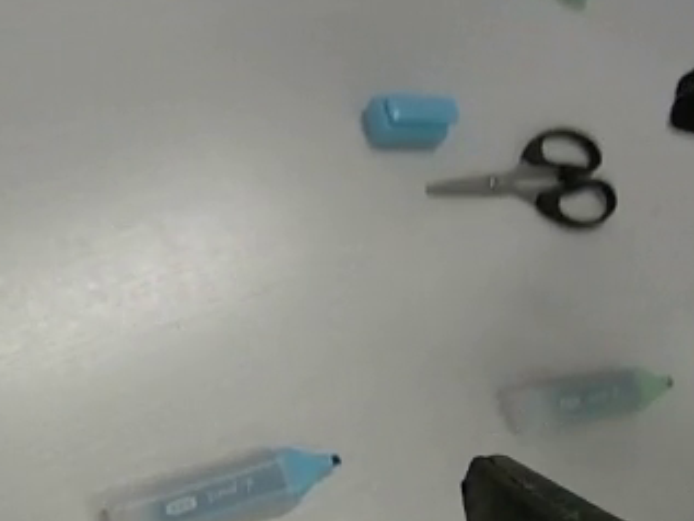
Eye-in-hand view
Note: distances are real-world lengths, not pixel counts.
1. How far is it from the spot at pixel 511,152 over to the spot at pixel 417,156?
0.061 m.
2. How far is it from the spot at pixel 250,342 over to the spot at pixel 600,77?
0.291 m.
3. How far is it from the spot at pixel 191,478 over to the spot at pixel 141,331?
0.065 m.
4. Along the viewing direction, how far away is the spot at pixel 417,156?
0.458 m.
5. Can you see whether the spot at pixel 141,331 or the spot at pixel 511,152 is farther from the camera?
The spot at pixel 511,152.
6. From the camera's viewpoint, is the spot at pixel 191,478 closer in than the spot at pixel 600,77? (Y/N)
Y.
